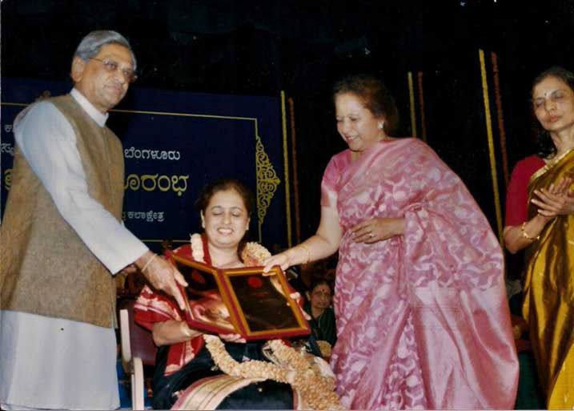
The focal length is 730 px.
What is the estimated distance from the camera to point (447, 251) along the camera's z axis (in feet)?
9.98

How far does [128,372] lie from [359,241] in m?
1.02

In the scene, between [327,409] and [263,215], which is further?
[263,215]

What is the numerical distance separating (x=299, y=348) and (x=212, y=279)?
1.51 ft

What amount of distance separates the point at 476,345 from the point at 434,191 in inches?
25.6

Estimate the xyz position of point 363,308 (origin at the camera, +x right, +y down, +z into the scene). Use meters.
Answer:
(0.30, 0.41, 2.93)

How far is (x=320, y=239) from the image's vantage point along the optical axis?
3.11 meters

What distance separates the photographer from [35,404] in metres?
2.54

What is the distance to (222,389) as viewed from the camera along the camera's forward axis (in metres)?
2.52

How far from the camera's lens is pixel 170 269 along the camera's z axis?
254 cm

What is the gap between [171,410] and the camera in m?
2.55

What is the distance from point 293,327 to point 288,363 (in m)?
0.16

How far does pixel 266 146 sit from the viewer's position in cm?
373

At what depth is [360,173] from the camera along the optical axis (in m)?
3.08

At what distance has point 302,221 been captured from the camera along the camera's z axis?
11.7 ft

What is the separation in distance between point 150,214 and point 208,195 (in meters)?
0.73

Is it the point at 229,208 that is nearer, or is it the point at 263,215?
the point at 229,208

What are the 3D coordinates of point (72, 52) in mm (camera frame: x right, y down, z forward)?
(-1010, -720, 3447)

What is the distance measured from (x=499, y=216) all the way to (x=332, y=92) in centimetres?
121

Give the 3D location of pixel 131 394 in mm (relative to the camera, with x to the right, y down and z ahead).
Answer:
(-580, 706, 2736)
